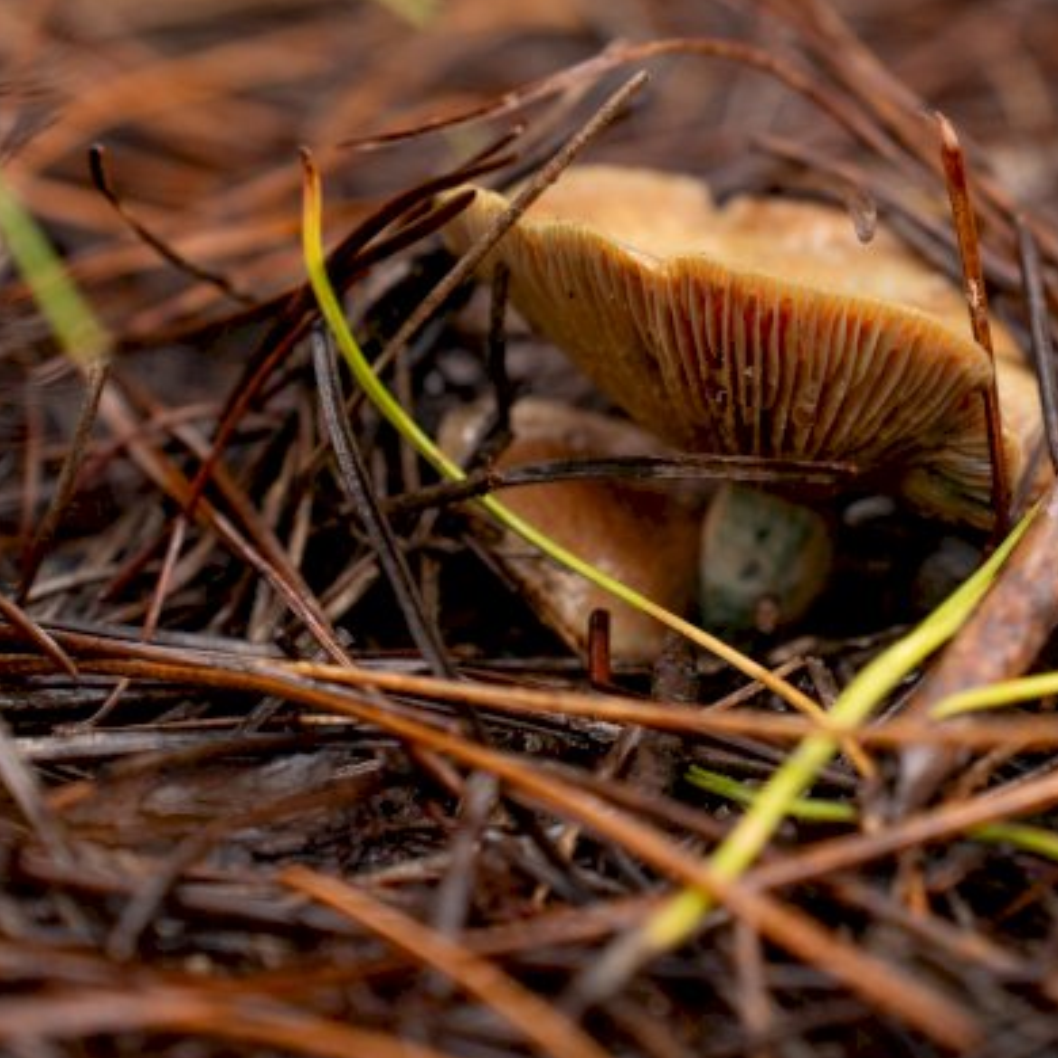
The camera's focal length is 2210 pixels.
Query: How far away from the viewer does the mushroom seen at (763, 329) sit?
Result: 20.9 cm
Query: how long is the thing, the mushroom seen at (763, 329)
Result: 6.2 cm
